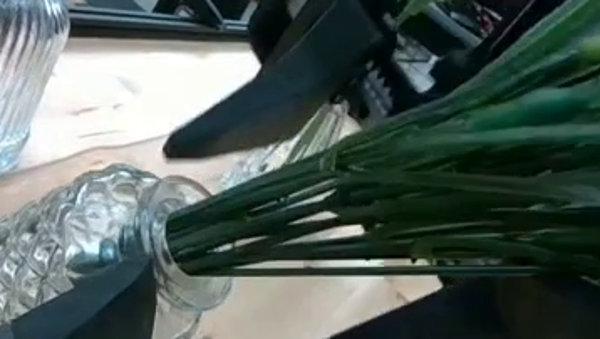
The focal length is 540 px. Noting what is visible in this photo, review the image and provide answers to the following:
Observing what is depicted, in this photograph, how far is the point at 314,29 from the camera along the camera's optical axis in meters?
0.177

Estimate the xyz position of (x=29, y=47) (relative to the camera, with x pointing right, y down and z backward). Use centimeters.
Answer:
(-13.2, -5.9, -26.1)

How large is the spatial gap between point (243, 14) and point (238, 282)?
1.432 meters

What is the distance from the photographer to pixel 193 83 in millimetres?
526

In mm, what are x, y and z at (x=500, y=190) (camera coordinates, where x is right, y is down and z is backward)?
(32, 3, -87)

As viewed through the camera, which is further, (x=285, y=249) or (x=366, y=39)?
(x=366, y=39)

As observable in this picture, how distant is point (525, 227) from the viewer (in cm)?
8.9

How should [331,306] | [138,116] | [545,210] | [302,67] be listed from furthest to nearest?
1. [138,116]
2. [331,306]
3. [302,67]
4. [545,210]

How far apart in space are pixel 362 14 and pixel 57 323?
13.8cm

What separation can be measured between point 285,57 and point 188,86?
1.174ft

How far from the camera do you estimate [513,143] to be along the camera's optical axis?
8.6 cm

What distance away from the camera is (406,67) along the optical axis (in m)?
0.194

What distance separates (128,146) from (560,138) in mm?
340

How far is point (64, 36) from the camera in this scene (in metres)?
0.277

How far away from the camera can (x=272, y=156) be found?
39.1cm

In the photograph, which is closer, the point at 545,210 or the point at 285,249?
the point at 545,210

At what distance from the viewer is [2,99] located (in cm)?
27.0

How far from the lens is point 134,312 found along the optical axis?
9.1cm

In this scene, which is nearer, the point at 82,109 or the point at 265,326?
the point at 265,326

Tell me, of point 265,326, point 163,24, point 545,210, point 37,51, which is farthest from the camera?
point 163,24

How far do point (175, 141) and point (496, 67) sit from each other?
8.8cm

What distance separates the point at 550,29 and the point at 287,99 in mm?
91

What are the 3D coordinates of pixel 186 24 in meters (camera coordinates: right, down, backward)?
(-0.127, -0.162, -0.605)
